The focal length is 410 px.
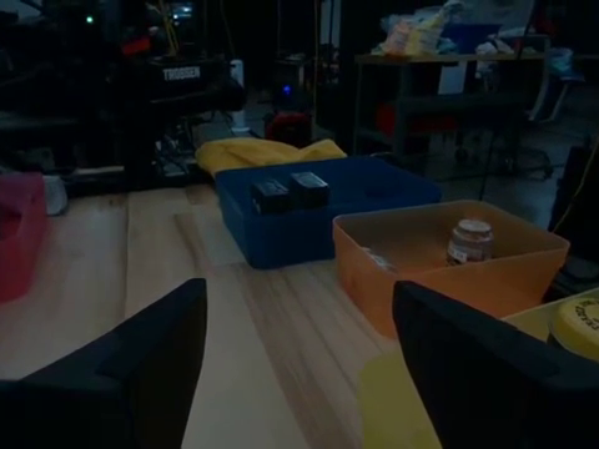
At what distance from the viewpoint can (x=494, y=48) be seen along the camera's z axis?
142.96 inches

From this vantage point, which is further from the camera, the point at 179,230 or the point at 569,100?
the point at 569,100

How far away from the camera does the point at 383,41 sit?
3848mm

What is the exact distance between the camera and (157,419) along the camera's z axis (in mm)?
69

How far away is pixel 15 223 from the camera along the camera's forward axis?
52.4 centimetres

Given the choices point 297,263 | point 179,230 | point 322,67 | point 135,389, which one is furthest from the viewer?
point 322,67

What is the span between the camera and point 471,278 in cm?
34.9

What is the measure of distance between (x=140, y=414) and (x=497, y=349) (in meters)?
0.06

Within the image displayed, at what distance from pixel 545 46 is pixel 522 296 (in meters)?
4.11

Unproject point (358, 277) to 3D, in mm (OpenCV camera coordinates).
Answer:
(53, 48, 373)

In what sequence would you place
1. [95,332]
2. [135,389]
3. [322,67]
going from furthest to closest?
[322,67], [95,332], [135,389]

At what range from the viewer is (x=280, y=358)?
0.32 m

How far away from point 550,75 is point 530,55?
0.26 meters

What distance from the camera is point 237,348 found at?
0.33m

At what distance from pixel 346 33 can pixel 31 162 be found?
3.99 metres

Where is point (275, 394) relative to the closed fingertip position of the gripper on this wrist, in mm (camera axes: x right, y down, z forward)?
(-19, 102, 175)

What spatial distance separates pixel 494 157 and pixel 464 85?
2.321ft

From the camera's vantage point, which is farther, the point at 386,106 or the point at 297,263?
the point at 386,106

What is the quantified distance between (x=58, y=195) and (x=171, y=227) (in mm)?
198

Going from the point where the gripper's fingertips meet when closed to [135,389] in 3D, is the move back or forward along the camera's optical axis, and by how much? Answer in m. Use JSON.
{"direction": "back", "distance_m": 0.050}

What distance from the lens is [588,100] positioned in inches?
143.32

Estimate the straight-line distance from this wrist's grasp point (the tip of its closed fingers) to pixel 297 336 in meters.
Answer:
0.25

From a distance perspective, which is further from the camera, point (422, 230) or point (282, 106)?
point (282, 106)

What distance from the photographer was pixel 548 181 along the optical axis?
3.60 metres

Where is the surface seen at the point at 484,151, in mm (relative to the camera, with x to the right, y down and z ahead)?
(1684, -667, 3839)

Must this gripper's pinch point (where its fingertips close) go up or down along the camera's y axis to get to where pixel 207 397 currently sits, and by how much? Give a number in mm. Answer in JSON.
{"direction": "down", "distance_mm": 103}

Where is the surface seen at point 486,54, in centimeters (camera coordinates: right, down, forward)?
(156.5, -143.8, 353.9)
